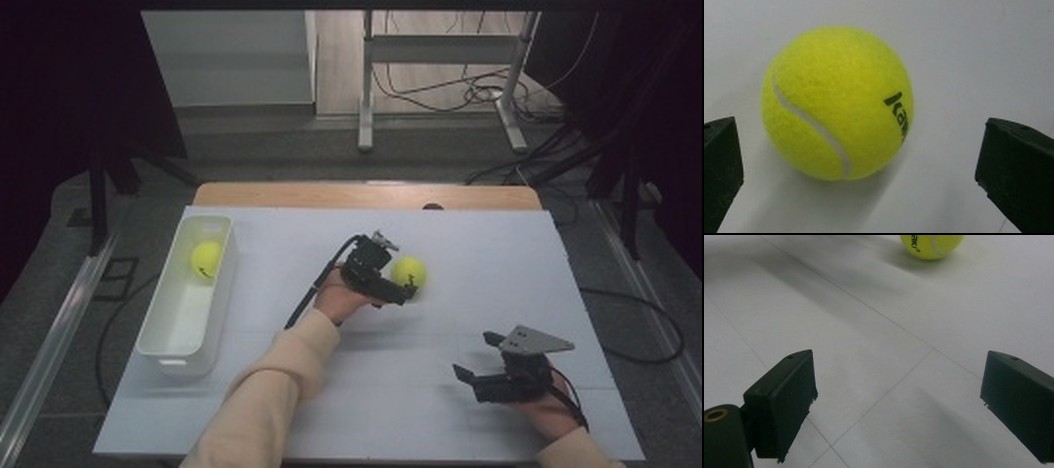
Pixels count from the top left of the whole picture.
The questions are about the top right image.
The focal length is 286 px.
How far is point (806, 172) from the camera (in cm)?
12.0
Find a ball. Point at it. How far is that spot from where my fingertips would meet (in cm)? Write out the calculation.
Where the fingertips would meet: pixel (854, 144), depth: about 10.8 cm
Ball: pixel (838, 101), depth: about 9.7 cm
Ahead = object depth - fingertip depth = 9.7 - 10.8 = -1.1 cm
Right of the fingertips: about -0.6 cm
Down from the fingertips: about -1.4 cm
Distance = sqrt(ahead^2 + right^2 + down^2) = sqrt((-1.1)^2 + (-0.6)^2 + (-1.4)^2) = 1.9 cm
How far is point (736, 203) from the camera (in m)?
0.136
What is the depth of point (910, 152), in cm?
16.1
